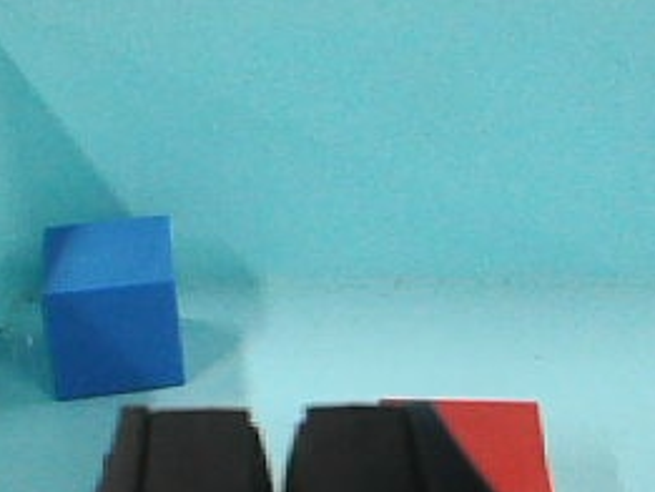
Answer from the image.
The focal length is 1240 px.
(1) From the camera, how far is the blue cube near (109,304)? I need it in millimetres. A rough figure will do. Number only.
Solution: 317
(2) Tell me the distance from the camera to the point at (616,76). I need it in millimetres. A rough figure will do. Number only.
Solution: 344
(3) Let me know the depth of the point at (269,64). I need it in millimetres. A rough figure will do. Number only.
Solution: 345
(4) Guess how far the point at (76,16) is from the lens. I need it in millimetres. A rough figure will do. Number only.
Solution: 340
